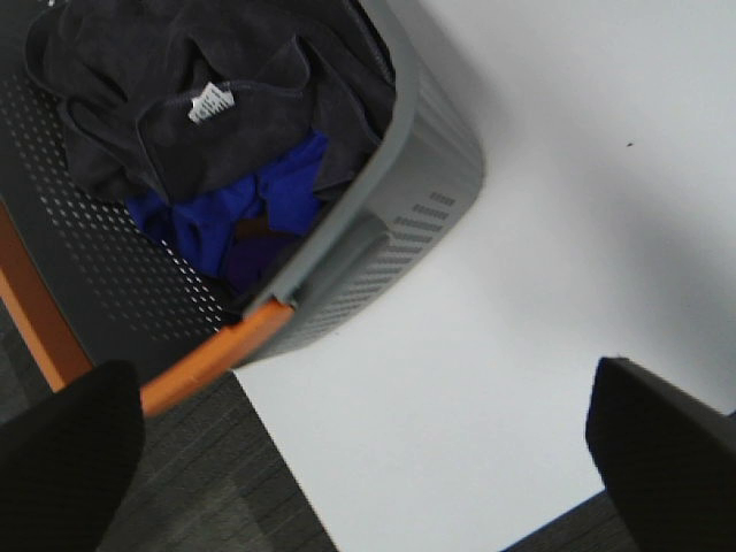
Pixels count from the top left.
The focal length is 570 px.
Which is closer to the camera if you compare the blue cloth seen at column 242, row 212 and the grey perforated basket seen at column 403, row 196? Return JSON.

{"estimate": "grey perforated basket"}

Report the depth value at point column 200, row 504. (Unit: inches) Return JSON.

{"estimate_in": 62.0}

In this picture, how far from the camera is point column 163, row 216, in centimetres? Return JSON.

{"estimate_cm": 45.9}

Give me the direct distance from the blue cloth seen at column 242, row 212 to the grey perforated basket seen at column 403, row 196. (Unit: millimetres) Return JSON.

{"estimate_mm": 183}

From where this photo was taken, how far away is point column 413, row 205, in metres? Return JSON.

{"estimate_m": 0.308}

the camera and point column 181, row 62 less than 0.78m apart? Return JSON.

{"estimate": true}

